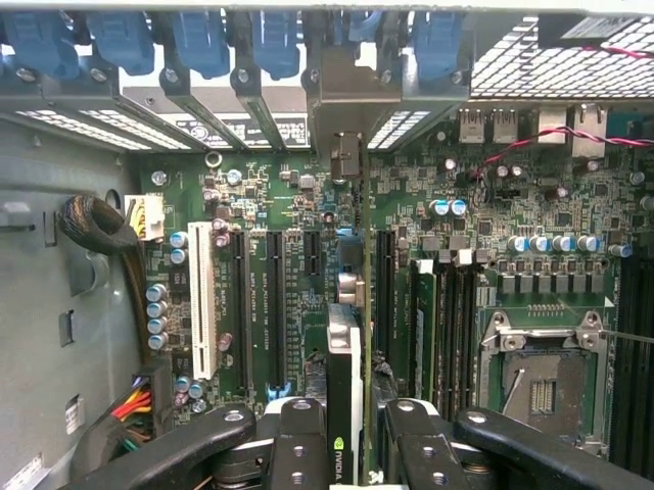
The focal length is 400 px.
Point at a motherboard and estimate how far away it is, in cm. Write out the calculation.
Pixel: (496, 262)
Endpoints: (146, 259), (618, 292)
Apparent span = √((618 − 146)² + (292 − 259)²) = 473 px
Actual span ≈ 27.4 cm
Distance from the camera = focal length × actual span ÷ apparent span = 400 × 27.4 ÷ 473 = 23.2 cm
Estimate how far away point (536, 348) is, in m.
0.234
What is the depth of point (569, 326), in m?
0.235
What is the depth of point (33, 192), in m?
0.149
